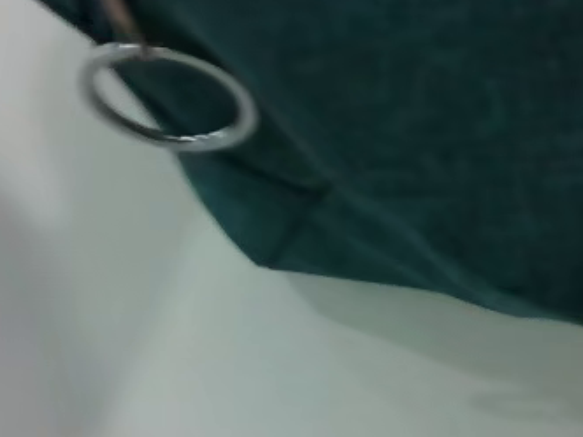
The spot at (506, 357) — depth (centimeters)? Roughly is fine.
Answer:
~25 centimeters
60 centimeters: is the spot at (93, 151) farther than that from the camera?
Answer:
no
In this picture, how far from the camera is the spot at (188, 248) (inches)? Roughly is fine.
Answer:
~11 inches
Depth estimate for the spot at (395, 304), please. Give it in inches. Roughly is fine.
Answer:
~10 inches
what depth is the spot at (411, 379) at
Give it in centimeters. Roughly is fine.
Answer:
~25 centimeters
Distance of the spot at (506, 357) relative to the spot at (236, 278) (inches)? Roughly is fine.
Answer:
~3 inches
